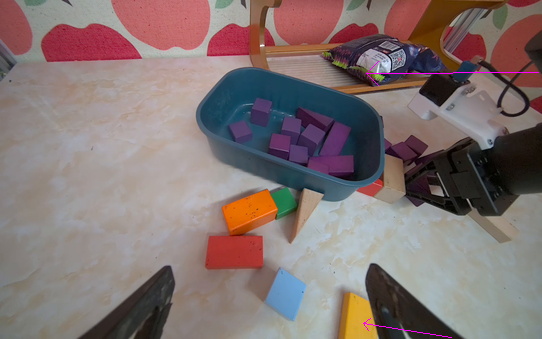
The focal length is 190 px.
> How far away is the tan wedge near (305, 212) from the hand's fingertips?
About 133 mm.
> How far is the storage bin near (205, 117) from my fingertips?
About 214 mm.
